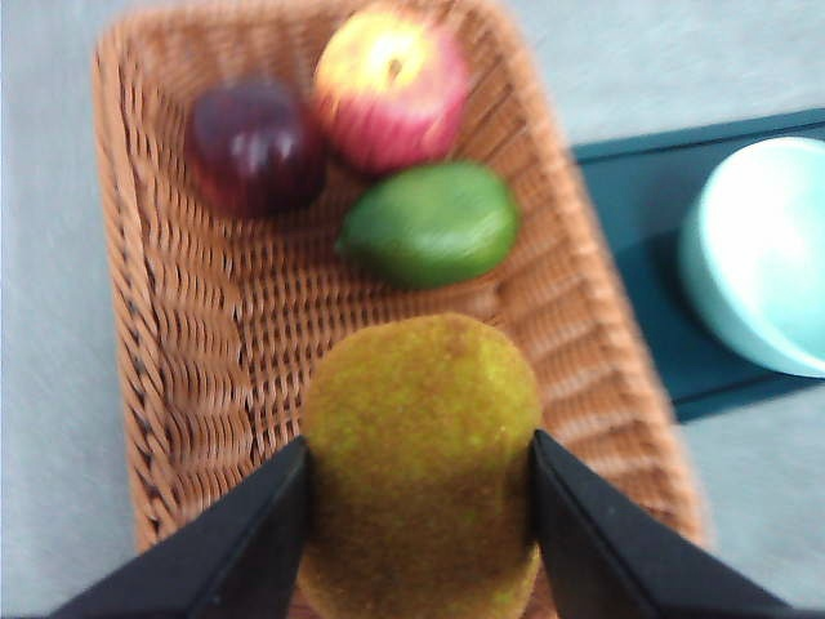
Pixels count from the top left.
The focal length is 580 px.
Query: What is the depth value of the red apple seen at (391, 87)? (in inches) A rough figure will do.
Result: 10 in.
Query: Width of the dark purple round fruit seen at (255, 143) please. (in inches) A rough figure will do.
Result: 2 in.
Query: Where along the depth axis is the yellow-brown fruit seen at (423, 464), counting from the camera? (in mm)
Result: 102 mm.
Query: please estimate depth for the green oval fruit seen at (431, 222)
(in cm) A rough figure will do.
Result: 25 cm.
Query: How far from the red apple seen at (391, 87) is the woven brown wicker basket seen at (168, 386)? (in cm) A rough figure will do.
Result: 15 cm.
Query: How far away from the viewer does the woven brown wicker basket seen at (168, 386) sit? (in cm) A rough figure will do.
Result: 22 cm.
